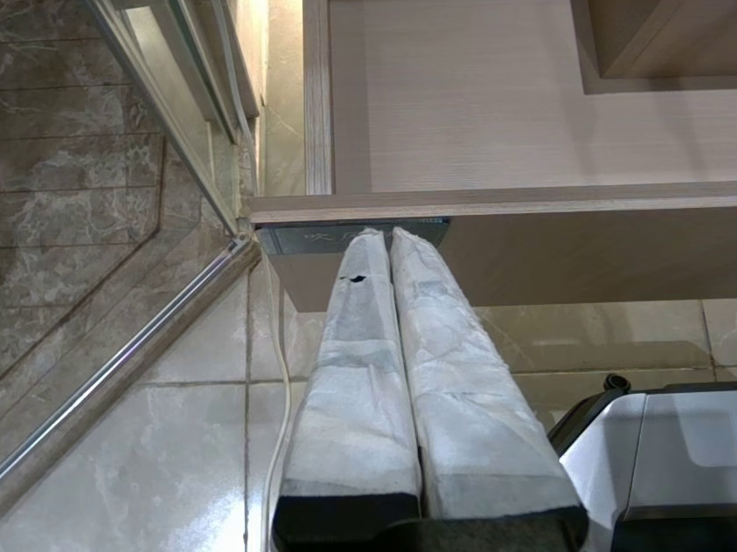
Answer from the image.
What is the distance between the surface at 412,49 and the surface at 11,294, measured point to point? I need it in centimetres. Just the number. 50.9
Camera-to-surface at 501,92 range? I need it in centimetres. Just the number. 47.9
Depth to the surface at 395,61, please. I need it in centimetres. Just the number. 48.4
Who is nearer to the camera, the surface at 312,174 or the surface at 255,414? surface at 312,174
Which sits closer to the camera, the surface at 0,403 or the surface at 412,49, in this frame? surface at 412,49
